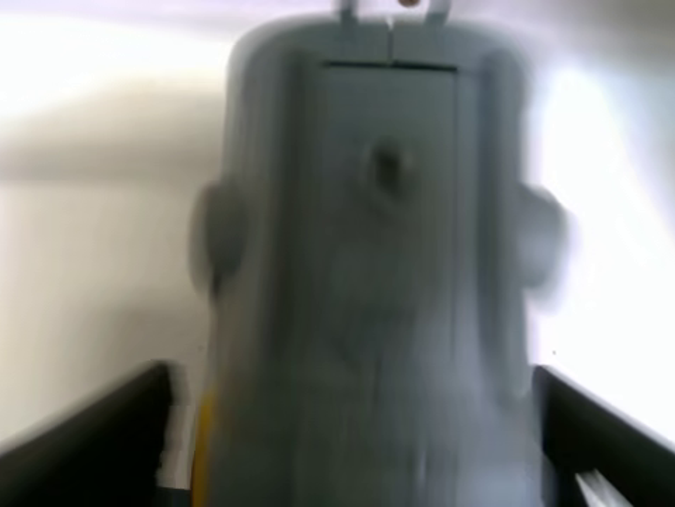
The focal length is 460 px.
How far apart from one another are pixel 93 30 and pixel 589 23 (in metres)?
0.164

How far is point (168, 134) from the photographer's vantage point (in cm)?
13.4

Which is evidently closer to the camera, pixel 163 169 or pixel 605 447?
pixel 605 447

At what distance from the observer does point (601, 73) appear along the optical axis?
5.78 inches

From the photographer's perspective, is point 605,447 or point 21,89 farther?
point 21,89

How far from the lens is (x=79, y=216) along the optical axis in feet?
0.409

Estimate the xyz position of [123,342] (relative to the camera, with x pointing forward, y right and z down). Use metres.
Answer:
(0.114, -0.055, 0.023)

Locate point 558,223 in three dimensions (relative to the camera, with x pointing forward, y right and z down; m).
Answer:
(0.130, 0.062, -0.008)

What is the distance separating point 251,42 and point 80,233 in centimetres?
7.9

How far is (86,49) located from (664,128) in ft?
0.597

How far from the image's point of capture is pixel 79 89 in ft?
0.453

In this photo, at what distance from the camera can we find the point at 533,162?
0.446 feet

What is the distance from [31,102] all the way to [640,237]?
0.603 ft

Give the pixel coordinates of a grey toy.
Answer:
(371,254)

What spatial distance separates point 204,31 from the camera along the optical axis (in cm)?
14.6

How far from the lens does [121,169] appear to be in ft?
0.425

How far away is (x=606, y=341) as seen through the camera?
12.0 cm

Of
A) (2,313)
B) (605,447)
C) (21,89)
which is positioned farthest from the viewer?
(21,89)
